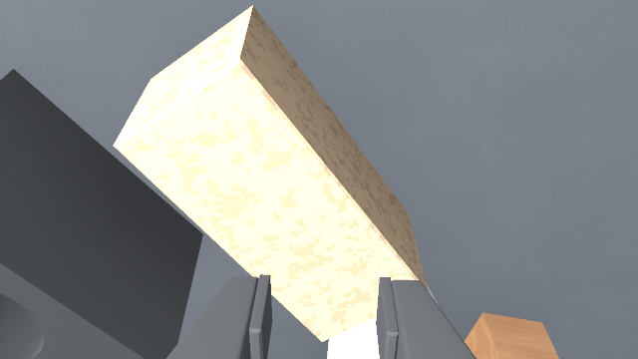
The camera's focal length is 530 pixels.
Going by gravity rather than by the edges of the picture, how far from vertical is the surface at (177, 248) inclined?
0 deg
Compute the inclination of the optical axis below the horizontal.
55 deg
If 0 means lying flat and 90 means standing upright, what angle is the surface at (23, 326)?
90 deg
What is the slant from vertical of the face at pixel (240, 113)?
90 deg
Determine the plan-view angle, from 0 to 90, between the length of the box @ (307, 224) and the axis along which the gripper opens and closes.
56 deg
